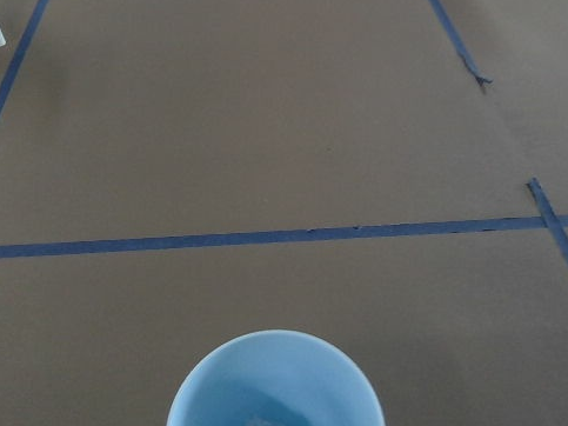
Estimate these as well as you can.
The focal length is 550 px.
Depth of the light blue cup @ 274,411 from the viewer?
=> 10 inches
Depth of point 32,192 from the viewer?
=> 15 inches
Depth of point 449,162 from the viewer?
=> 16 inches
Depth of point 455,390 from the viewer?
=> 11 inches
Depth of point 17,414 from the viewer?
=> 11 inches
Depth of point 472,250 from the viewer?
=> 14 inches
